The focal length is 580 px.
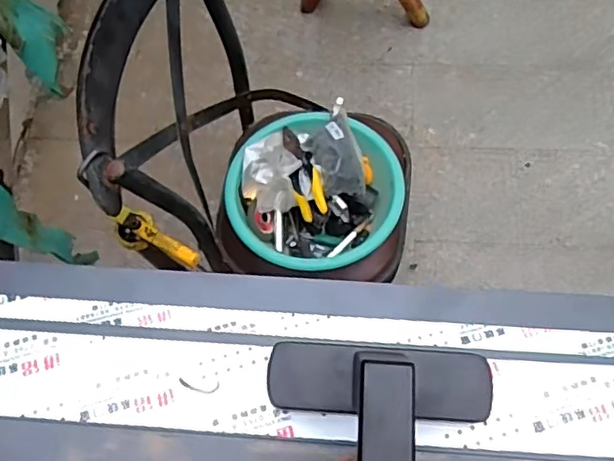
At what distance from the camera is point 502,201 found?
1.637 m

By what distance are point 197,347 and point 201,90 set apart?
1.702 m

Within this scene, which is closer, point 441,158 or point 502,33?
point 441,158

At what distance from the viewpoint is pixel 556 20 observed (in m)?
1.918

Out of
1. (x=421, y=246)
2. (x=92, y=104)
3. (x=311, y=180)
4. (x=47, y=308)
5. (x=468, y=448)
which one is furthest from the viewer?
(x=421, y=246)

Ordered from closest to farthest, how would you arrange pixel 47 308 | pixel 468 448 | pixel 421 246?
pixel 468 448 < pixel 47 308 < pixel 421 246

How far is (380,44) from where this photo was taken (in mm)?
1873

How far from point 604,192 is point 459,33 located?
2.213 feet

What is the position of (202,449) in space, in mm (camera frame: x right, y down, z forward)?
(-49, 102, 270)

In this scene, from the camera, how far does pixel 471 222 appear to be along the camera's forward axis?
1.614 metres

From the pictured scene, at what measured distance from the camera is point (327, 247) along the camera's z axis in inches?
43.01

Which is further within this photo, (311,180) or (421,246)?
(421,246)

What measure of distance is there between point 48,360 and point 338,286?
0.163m

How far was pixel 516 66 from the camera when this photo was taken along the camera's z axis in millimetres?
1828

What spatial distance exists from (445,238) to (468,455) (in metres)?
1.368

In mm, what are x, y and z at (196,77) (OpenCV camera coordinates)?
(-354, -490, 1858)

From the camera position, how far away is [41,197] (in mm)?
1656

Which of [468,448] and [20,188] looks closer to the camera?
[468,448]

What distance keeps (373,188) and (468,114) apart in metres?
0.756

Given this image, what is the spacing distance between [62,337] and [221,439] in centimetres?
9.6

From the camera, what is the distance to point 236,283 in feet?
1.155

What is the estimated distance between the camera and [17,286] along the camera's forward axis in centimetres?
36.3

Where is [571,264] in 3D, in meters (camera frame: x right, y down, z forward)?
(0.703, 0.092, 1.563)
